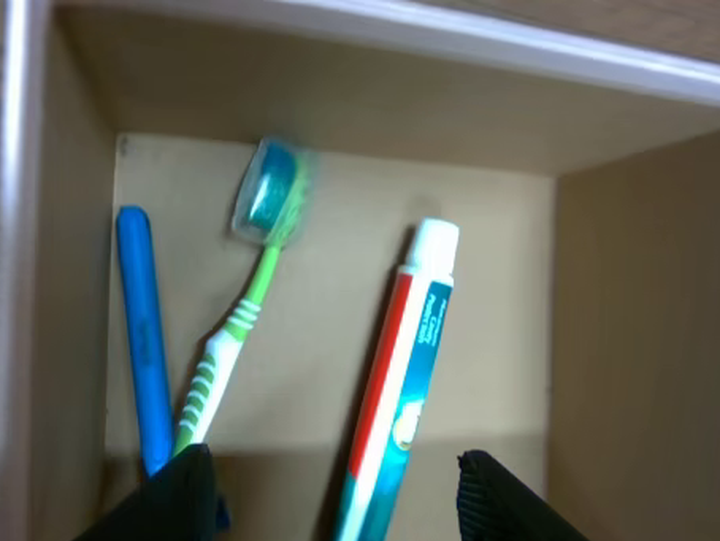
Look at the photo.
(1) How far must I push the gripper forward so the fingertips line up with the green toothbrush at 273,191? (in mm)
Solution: That'd be 101 millimetres.
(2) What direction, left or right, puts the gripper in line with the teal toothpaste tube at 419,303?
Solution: The answer is right.
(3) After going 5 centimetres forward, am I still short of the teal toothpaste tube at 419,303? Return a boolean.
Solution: True
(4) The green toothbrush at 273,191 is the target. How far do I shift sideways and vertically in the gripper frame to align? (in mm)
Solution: Move the gripper 22 millimetres to the left and 24 millimetres up.
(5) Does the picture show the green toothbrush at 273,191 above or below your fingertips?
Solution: In the picture, the green toothbrush at 273,191 is above the fingertips.
